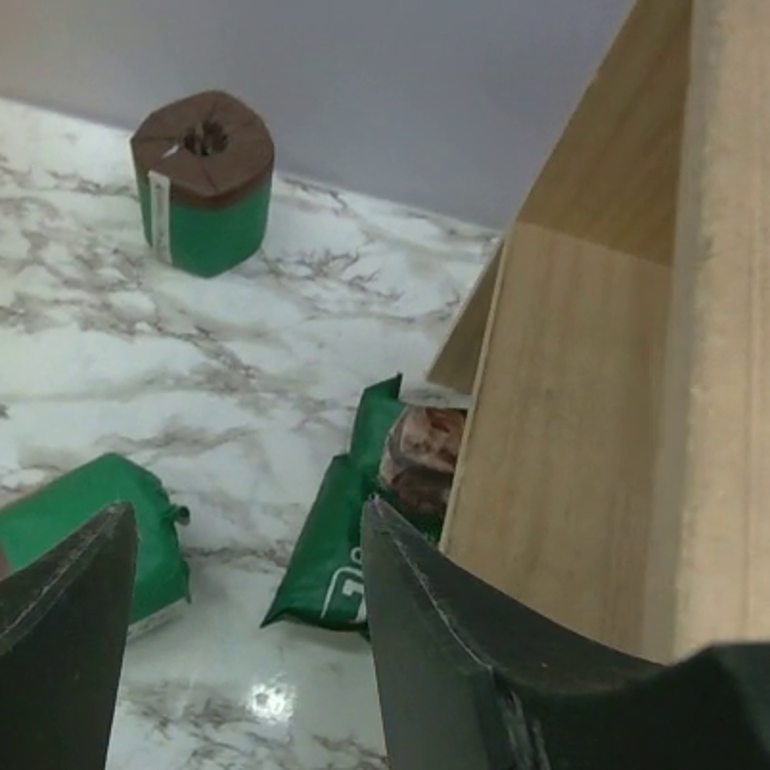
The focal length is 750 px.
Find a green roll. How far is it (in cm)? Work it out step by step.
Pixel: (202, 150)
Opposite edges: (194, 95), (222, 273)
Apparent size = sqrt((222 - 194)^2 + (273 - 95)^2) = 180 px
Physical size ≈ 15.1 cm
Distance = focal length * physical size / apparent size = 750 * 15.1 / 180 = 62.9 cm
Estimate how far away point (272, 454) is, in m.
0.621
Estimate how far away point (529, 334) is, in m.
0.436
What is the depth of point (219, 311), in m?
0.676
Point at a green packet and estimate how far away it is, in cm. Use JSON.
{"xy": [23, 531], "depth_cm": 47.2}
